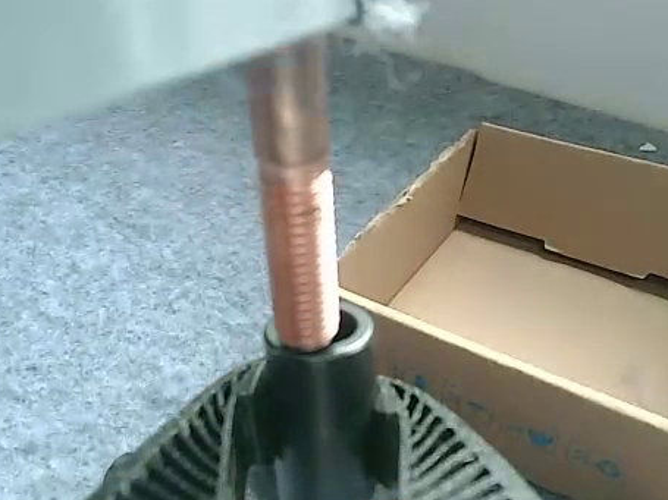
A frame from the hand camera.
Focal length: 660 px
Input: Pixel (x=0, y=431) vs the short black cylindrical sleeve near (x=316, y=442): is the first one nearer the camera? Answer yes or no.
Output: No.
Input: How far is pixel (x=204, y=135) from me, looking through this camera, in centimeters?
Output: 45.8 centimeters.
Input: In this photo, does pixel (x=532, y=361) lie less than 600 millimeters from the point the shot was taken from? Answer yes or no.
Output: Yes.
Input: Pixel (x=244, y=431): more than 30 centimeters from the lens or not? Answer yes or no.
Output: No.
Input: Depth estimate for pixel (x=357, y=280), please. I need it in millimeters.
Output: 273 millimeters.
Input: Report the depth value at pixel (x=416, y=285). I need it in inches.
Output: 12.5 inches.
